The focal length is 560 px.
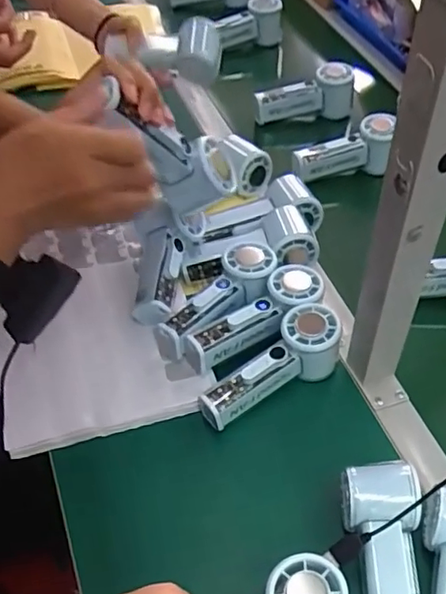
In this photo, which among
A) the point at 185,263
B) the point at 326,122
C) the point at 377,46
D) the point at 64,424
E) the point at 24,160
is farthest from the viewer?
the point at 377,46

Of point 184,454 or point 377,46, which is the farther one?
point 377,46

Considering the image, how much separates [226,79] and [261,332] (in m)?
0.78

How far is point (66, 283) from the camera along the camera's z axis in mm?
487

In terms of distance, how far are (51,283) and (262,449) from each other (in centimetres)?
23.9

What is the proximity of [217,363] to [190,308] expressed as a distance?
2.42 inches

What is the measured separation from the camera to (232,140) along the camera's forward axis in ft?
2.52

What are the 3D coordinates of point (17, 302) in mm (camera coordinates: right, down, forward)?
(-158, 9, 469)

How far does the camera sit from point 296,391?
1.825 feet

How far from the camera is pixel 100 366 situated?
553 mm

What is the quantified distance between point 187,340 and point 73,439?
139 millimetres

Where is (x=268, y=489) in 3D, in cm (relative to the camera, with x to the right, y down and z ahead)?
(4.3, 18.8, 52.2)

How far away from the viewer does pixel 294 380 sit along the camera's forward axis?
0.56 meters

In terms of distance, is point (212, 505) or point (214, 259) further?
point (214, 259)

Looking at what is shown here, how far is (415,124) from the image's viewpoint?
383 millimetres

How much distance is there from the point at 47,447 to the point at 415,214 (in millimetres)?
374

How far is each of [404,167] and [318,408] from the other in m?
0.25

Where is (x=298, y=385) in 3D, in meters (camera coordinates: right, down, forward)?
(0.076, 0.091, 0.557)

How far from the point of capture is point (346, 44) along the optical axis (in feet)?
4.27

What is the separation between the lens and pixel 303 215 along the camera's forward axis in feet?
2.32

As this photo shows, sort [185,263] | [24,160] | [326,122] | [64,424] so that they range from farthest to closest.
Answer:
1. [326,122]
2. [185,263]
3. [64,424]
4. [24,160]

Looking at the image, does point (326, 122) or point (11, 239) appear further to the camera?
point (326, 122)

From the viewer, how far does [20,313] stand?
18.59 inches
